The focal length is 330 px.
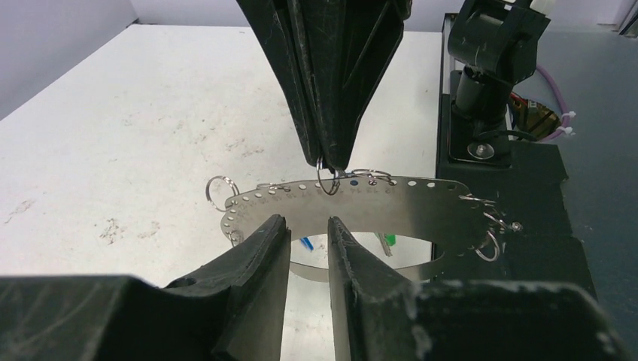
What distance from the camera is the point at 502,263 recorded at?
30.2cm

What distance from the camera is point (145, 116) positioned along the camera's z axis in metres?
0.52

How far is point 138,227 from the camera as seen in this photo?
371 mm

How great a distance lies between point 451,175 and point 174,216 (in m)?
0.33

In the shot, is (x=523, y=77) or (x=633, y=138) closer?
(x=523, y=77)

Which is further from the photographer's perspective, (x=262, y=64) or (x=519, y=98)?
(x=262, y=64)

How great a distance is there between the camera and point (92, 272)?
338mm

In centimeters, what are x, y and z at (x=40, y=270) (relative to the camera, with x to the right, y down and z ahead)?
(-29.7, 9.2, 34.5)

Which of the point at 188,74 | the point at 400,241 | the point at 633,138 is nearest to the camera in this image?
the point at 400,241

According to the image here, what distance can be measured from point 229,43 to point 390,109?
0.39 meters

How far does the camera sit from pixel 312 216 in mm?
178

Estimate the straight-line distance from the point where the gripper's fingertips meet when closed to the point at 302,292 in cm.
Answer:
17.6

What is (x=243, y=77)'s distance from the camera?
1.860 feet

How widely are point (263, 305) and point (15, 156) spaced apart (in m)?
0.58

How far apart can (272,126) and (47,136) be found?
14.30 inches

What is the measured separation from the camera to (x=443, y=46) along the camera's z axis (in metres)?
0.57

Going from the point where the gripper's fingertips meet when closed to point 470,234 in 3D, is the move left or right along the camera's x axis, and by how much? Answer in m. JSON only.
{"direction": "right", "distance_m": 0.084}

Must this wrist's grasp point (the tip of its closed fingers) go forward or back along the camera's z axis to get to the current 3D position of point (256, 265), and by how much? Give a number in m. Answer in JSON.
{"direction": "back", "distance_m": 0.063}

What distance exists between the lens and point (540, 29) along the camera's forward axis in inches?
12.70

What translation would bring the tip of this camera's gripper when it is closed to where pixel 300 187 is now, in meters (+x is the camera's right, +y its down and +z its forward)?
(-0.004, -0.015, 0.023)

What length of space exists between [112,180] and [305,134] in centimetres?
38.1

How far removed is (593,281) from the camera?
284mm

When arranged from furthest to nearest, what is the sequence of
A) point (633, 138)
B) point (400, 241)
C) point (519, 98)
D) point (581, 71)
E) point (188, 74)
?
point (188, 74), point (581, 71), point (519, 98), point (633, 138), point (400, 241)

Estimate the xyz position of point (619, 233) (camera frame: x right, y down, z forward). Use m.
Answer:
(0.293, 0.047, 0.311)

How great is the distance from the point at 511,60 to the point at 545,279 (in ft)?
0.71

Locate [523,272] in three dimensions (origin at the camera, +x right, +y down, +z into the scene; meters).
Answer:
(0.188, 0.080, 0.295)

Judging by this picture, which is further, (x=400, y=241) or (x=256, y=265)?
(x=400, y=241)
